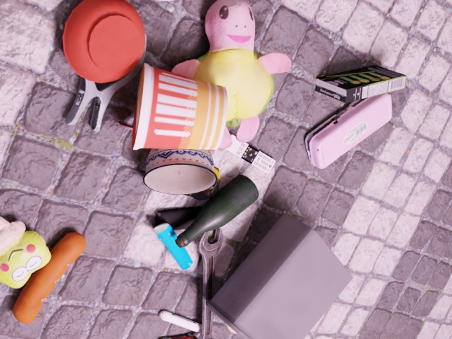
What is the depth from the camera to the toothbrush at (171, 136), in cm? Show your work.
Edges: (132, 134), (223, 135)
Real span across the line of sight ≈ 14.6 cm
Apparent span = √((223 − 132)² + (135 − 134)²) = 91 px
Focal length ≈ 640 px
Distance from the camera = focal length × real span / apparent span = 640 × 14.6 / 91 = 102.7 cm
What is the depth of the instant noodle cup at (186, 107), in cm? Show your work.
Edges: (135, 107), (227, 107)
Real span across the line of sight ≈ 13.3 cm
Apparent span = 227 − 135 = 92 px
Distance from the camera = focal length × real span / apparent span = 640 × 13.3 / 92 = 92.5 cm
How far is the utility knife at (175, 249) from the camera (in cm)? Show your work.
Edges: (159, 224), (190, 268)
Real span across the line of sight ≈ 9.3 cm
Apparent span = √((190 − 159)² + (268 − 224)²) = 54 px
Distance from the camera = focal length × real span / apparent span = 640 × 9.3 / 54 = 110.2 cm
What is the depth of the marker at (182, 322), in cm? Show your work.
Edges: (158, 313), (200, 329)
Real span across the line of sight ≈ 8.5 cm
Apparent span = √((200 − 158)² + (329 − 313)²) = 45 px
Distance from the camera = focal length × real span / apparent span = 640 × 8.5 / 45 = 120.9 cm
